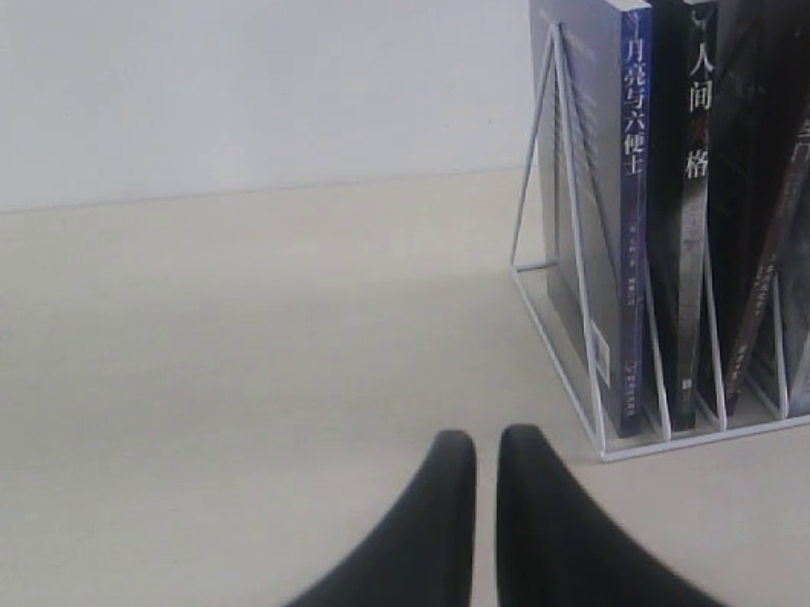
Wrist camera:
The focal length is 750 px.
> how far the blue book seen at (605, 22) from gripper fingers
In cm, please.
25.1 cm away.
